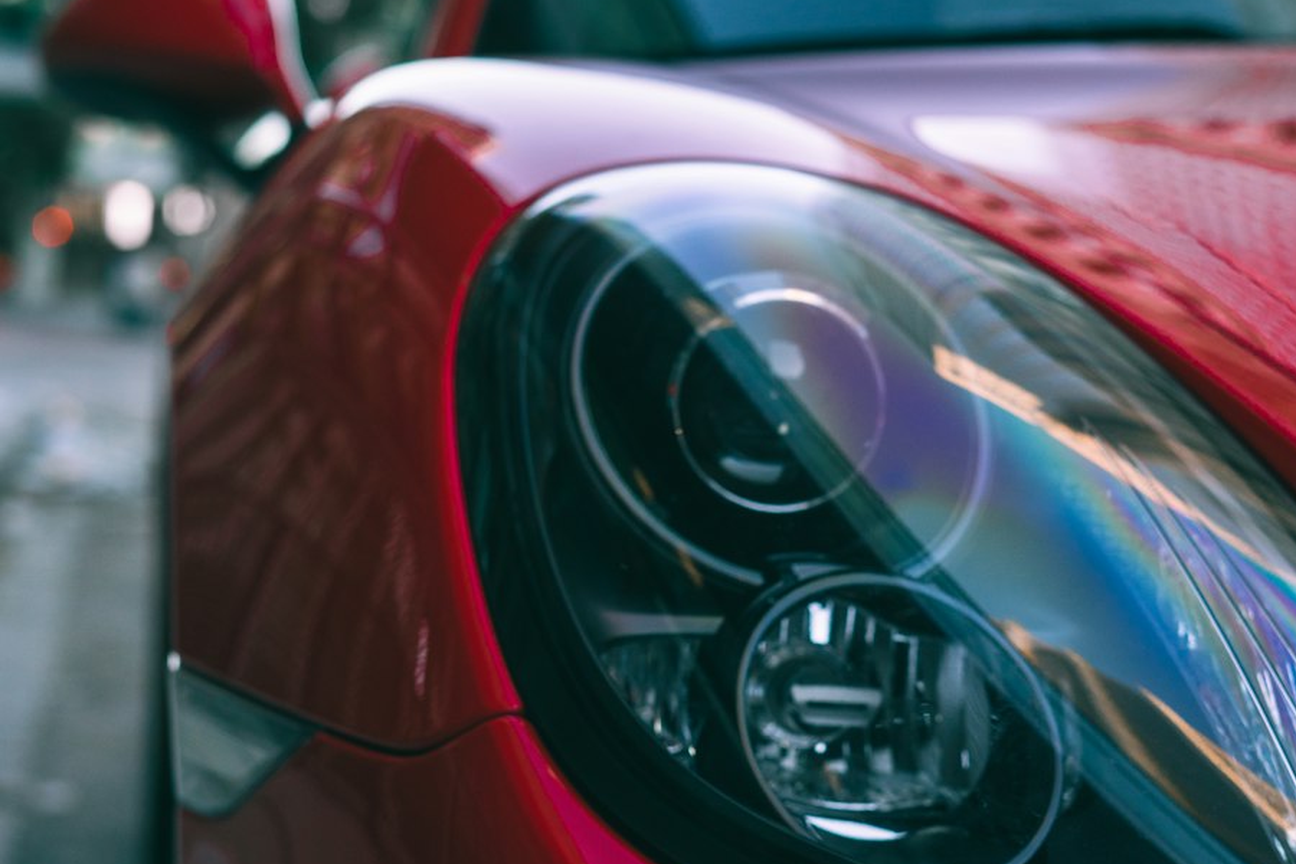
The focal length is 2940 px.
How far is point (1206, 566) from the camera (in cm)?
163.8
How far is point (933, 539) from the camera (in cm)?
164.8
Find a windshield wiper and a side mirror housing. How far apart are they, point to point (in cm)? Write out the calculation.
Windshield wiper: at (998, 38), depth ≈ 240.2 cm
Side mirror housing: at (182, 38), depth ≈ 242.2 cm
Gap in the image plane ≈ 67.0 cm
Depth gap = 242.2 - 240.2 = 2.0 cm
Total distance = √(gap in the image plane² + depth gap²) = √(67.0² + 2.0²) = 67.0 cm
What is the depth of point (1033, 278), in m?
1.736
